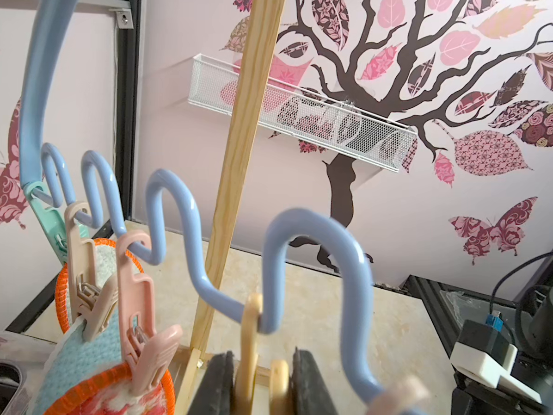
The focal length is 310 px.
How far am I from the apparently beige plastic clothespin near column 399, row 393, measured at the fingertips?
4 cm
